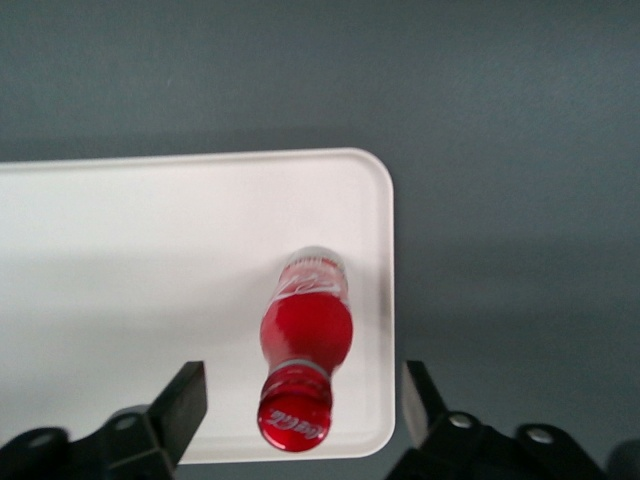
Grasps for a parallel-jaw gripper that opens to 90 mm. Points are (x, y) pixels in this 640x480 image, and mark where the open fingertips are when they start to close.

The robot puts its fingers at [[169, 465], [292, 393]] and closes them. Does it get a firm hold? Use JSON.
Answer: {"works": false, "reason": "finger_hits_object"}

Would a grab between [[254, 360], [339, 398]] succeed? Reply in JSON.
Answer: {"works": true}

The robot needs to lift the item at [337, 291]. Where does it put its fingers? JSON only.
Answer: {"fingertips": [[222, 340], [380, 382]]}

